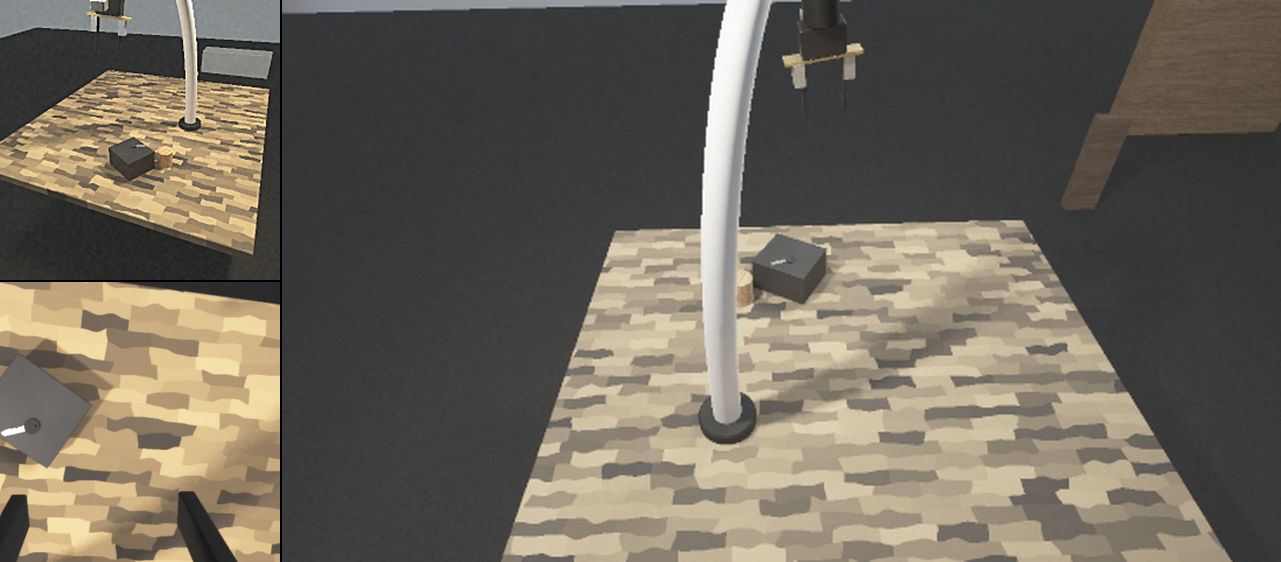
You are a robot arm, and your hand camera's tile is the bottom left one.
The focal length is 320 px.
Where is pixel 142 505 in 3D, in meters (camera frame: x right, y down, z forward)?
(0.001, 0.134, 0.507)

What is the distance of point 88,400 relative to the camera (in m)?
0.468

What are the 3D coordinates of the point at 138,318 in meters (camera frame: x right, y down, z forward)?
(-0.004, -0.151, 0.472)

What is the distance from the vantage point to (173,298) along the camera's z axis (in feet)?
1.574

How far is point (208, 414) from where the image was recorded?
514mm

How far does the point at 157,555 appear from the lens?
52.4 centimetres

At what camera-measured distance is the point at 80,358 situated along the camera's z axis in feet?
1.505

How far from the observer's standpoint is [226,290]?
1158 mm

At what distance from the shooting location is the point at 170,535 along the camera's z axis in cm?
52.5

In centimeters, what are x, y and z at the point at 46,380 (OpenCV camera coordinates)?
(-11.8, -5.2, 38.5)

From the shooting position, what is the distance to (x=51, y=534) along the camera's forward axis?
479 millimetres

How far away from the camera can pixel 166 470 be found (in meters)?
0.509
